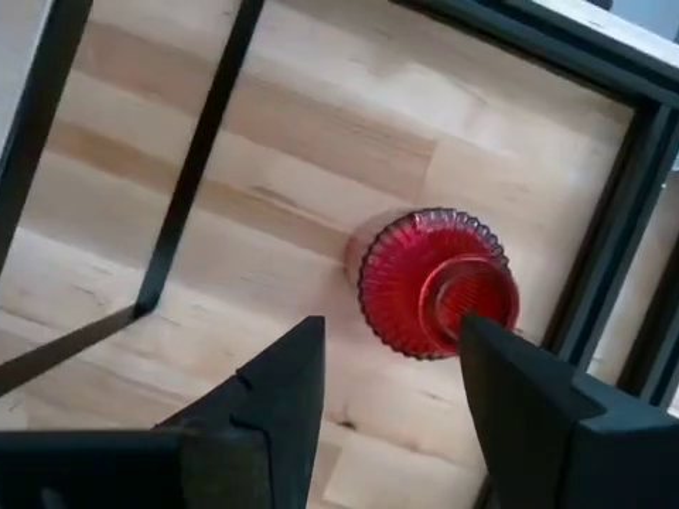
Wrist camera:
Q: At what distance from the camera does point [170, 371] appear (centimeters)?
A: It's roughly 25.7 centimeters from the lens.
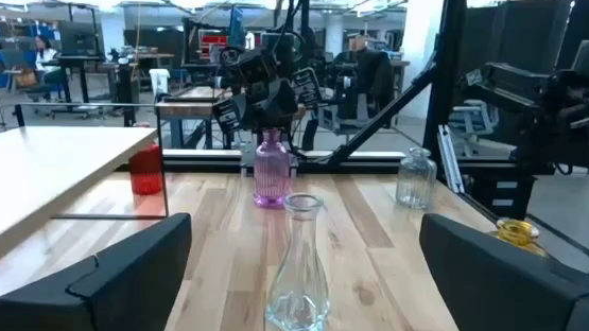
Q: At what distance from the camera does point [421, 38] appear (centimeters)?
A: It's roughly 414.9 centimeters from the lens.
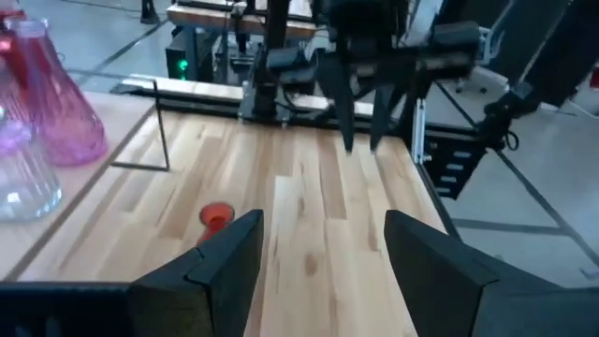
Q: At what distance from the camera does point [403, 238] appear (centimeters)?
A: It's roughly 9.1 centimeters from the lens.
